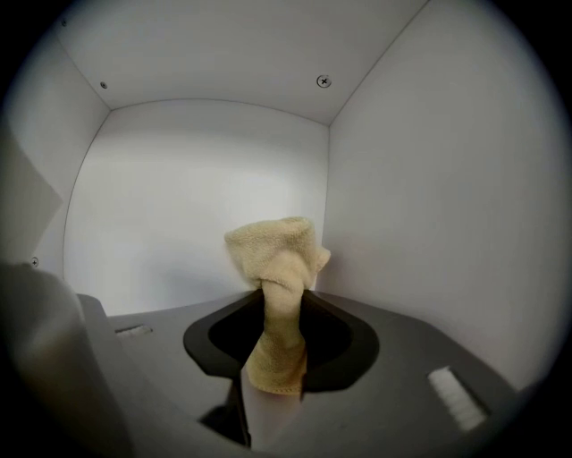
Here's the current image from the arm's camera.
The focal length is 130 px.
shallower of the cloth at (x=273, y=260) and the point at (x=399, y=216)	the point at (x=399, y=216)
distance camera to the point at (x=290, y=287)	88 mm
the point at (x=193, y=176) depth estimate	117 mm
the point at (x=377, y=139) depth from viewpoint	79 mm
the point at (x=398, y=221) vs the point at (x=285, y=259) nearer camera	the point at (x=398, y=221)
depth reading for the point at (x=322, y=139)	147 mm
